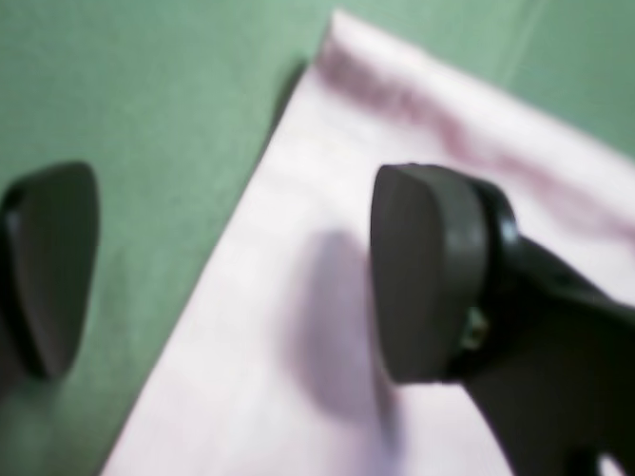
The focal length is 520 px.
which nearer point (19, 42) vs point (443, 257): Point (443, 257).
camera range to point (295, 74): 15 cm.
point (179, 388) depth estimate: 13 cm.
